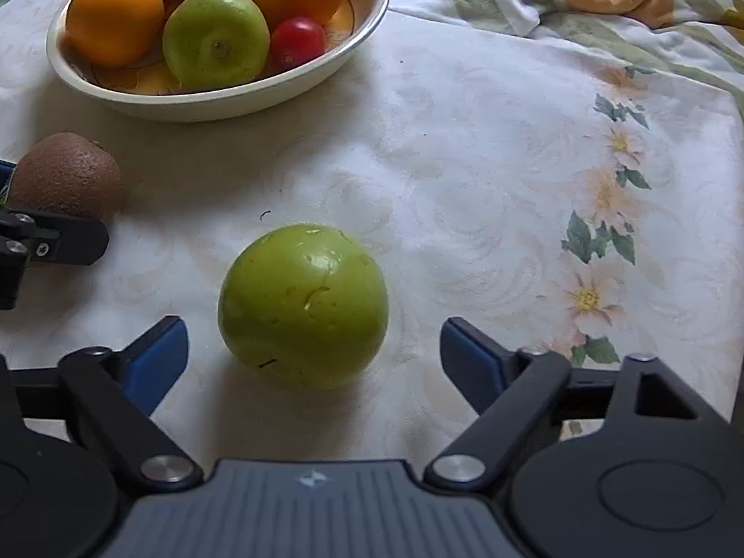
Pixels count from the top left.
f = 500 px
Seen from the camera, the loose green apple located at (304, 304) lies at a depth of 5 inches.
The estimated width of the loose green apple located at (304, 304) is 2 inches.
